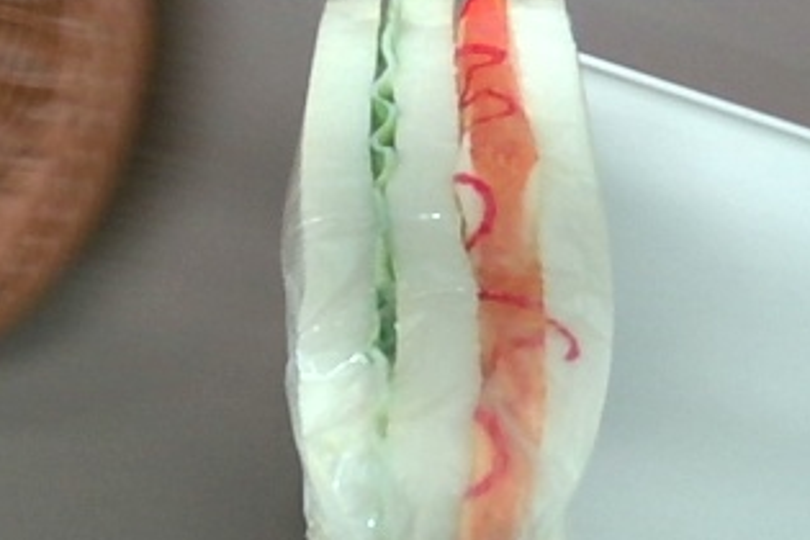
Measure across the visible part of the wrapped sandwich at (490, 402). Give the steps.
Physical size ≈ 4.4 cm
Edges: (292, 408), (605, 400)
Size in pixels = sqrt((605 - 292)^2 + (408 - 400)^2) = 313 px
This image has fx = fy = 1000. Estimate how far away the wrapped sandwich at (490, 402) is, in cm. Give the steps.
Distance = focal length * physical size / size in pixels = 1000 * 4.4 / 313 = 14.1 cm
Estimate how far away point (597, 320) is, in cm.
14.6
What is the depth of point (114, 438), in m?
0.40
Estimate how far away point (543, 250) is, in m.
0.15
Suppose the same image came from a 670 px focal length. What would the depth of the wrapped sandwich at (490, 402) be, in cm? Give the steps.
Distance = focal length * physical size / size in pixels = 670 * 4.4 / 313 = 9.4 cm
